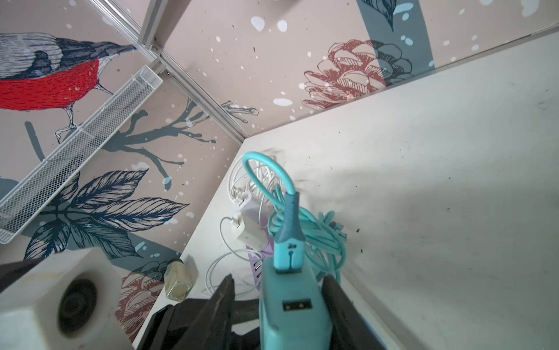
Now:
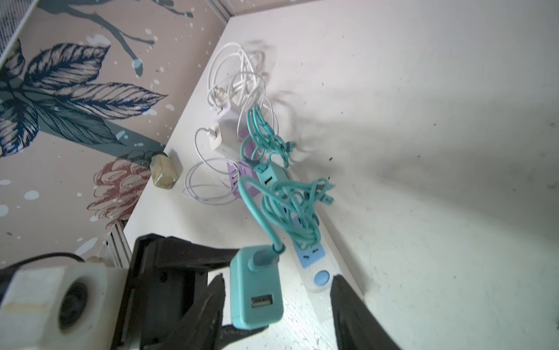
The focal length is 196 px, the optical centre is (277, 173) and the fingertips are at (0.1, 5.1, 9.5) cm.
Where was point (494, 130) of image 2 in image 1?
[508, 170]
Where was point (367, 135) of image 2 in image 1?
[387, 200]
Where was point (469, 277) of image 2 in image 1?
out of view
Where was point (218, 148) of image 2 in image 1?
[241, 236]
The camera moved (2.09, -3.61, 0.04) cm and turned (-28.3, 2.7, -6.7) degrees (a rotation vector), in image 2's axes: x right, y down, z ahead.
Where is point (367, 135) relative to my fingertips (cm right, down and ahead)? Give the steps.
In image 1: (387, 200)
Lens distortion: small, but non-square pixels can throw off triangulation
Depth by eye: about 27.4 cm
Right of the camera: about 12.6 cm
Down from the camera: about -4.9 cm
From the fingertips = (right, down, depth) - fingertips = (12.6, -4.9, 27.4) - (0.1, 5.1, 9.5) = (12.5, -10.0, 17.9) cm
Would closing now pinch that exact spot? no
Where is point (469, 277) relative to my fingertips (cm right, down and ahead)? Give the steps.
In image 1: out of view, so can't triangulate
Depth by eye: about 18.3 cm
Right of the camera: about 17.9 cm
Down from the camera: about 9.2 cm
From the fingertips = (right, down, depth) - fingertips = (17.9, 9.2, 18.3) - (0.1, 5.1, 9.5) = (17.8, 4.1, 8.8) cm
Would closing now pinch that exact spot? no
